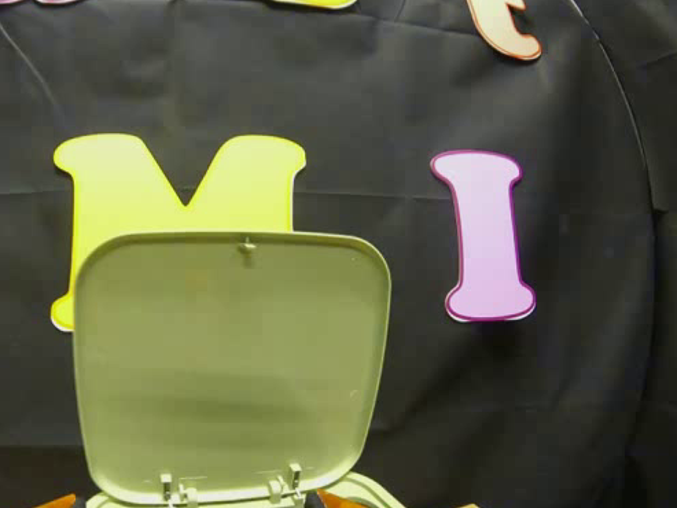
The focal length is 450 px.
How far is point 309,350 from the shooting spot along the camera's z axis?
9.14 inches

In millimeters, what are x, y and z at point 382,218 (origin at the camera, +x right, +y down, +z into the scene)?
(62, -55, 604)

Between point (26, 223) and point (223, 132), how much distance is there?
0.905ft

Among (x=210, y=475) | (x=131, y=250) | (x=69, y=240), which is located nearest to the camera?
(x=131, y=250)

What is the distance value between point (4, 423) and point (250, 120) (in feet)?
1.75

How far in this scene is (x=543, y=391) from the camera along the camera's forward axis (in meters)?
0.68

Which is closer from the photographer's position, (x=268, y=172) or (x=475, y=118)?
(x=268, y=172)

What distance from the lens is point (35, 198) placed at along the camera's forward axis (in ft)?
1.38

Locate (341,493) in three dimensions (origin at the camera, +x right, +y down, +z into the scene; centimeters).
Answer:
(1.2, 17.0, 24.4)

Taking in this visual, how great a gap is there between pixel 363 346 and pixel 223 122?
418 millimetres

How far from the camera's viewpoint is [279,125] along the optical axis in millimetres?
570

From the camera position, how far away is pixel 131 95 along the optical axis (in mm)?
492

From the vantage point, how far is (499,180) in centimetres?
66.8

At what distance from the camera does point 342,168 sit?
0.60m

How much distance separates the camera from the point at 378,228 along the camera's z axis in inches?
23.59

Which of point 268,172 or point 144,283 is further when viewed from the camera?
point 268,172

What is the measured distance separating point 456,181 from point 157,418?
22.23 inches

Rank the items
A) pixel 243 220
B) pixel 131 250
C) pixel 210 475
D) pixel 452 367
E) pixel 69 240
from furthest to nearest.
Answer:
pixel 452 367
pixel 243 220
pixel 69 240
pixel 210 475
pixel 131 250

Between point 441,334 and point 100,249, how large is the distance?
20.36 inches

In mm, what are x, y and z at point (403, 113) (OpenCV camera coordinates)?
(113, -248, 655)

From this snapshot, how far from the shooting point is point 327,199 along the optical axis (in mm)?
579

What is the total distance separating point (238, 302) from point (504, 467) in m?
0.67

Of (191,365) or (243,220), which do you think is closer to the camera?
(191,365)
